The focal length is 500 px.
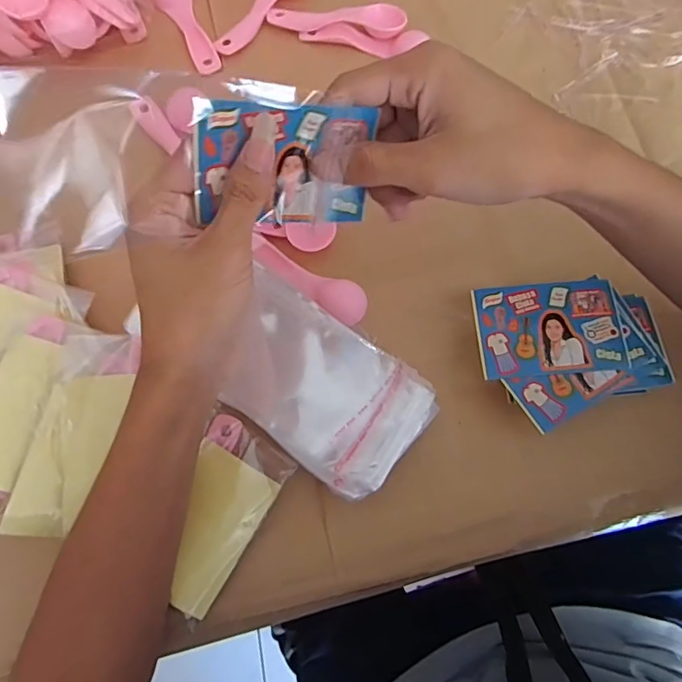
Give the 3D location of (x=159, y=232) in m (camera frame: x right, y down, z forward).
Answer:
(-0.085, -0.051, 0.236)

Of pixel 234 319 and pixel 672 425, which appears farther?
pixel 672 425

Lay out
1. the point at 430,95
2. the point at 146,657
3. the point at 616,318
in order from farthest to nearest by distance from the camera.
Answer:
the point at 616,318
the point at 146,657
the point at 430,95

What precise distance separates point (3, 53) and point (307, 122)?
0.325 meters

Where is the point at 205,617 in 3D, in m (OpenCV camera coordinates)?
(-0.082, 0.168, 0.305)

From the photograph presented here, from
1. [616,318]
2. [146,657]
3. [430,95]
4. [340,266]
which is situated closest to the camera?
[430,95]

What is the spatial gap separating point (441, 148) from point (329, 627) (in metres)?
0.515

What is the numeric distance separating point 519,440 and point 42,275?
339 millimetres

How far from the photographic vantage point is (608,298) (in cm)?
32.6

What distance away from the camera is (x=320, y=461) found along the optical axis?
30.1 centimetres

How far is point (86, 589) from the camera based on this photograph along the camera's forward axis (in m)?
0.253

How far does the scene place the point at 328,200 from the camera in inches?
10.69

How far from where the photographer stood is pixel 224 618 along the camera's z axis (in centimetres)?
30.9

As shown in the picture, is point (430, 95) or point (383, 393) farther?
point (383, 393)

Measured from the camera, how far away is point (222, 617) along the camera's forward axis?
0.309 meters

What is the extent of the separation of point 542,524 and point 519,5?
0.414 meters

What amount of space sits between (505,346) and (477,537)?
12.6cm

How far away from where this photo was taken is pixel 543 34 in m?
0.416

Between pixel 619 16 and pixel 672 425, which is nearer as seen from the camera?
pixel 672 425

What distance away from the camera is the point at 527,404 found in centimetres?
31.1

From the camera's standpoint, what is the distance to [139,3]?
0.412m

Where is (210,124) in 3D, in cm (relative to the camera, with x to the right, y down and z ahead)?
(-5.9, -9.8, 22.7)

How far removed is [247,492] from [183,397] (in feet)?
0.317
